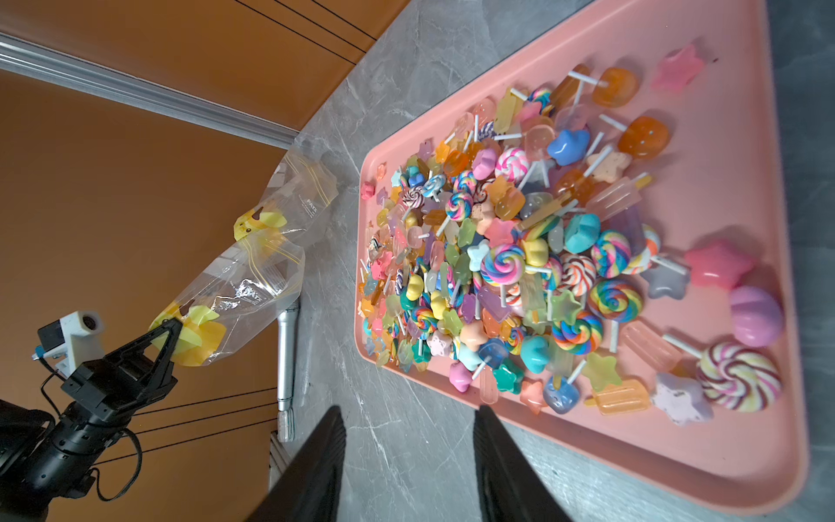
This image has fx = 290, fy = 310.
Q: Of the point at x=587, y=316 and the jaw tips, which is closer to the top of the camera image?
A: The point at x=587, y=316 is nearer the top of the camera image than the jaw tips.
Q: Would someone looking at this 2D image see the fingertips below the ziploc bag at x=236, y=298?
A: Yes.
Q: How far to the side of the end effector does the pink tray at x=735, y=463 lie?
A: 153 mm to the right, more or less.
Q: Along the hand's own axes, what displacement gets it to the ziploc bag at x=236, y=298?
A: Go 244 mm to the left, 146 mm down and 277 mm forward.
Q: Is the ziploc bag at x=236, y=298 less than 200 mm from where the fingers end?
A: No.
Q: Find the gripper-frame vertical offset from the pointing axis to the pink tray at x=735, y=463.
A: Go 56 mm down.
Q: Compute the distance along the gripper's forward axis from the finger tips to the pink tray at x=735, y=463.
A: Around 21 mm to go.
